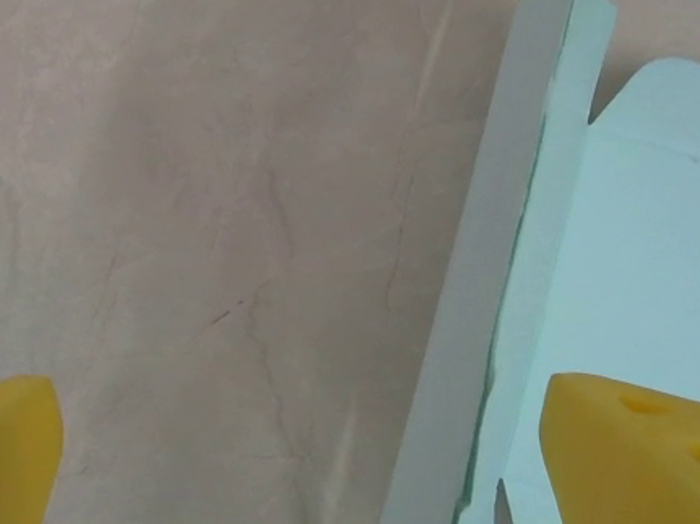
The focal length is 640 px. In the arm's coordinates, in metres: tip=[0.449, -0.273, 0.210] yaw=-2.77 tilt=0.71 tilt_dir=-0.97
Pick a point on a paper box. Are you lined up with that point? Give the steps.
Paper box: at (694, 249)
Going straight down, the gripper lands at: (379, 350)
Error right in the image ≈ 0.127 m
Error up in the image ≈ 0.040 m
Image right, in the arm's axes = (cos(yaw), sin(yaw)) = (cos(-2.77), sin(-2.77)) = (-0.932, -0.363)
Image up, in the arm's axes = (-sin(yaw), cos(yaw)) = (0.363, -0.932)
Move = error right × image right + error up × image up = 0.127 × (-0.932, -0.363) + 0.040 × (0.363, -0.932) = (-0.104, -0.083) m
Goal = tip + move = (0.449, -0.273) + (-0.104, -0.083) = (0.345, -0.356) m
Distance to move = √((-0.104)² + (-0.083)²) = 0.133 m
Lined up (within 0.02 m)? 0.133 ≥ 0.02, so no
